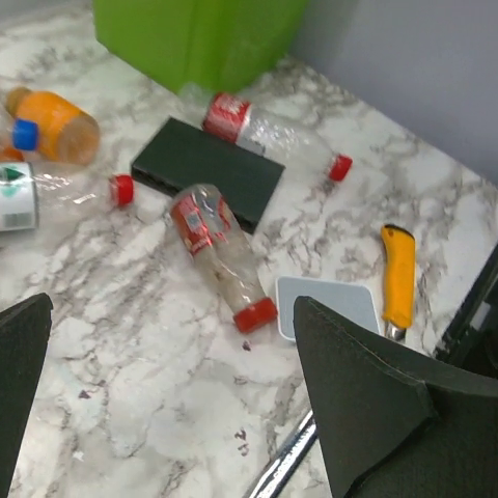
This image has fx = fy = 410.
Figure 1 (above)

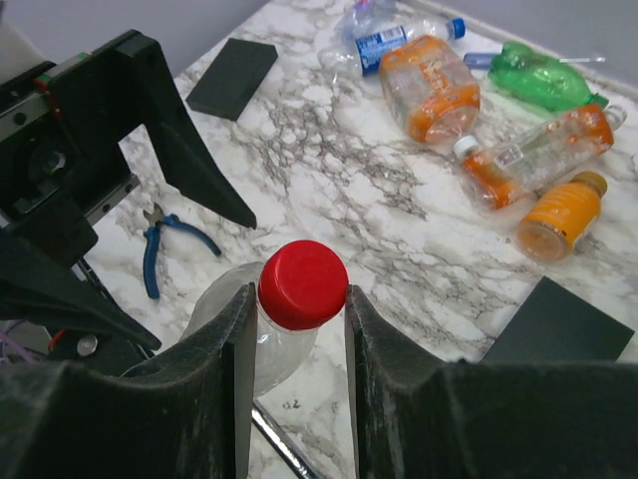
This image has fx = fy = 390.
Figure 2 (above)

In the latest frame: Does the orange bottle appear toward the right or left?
right
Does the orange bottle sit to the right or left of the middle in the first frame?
left
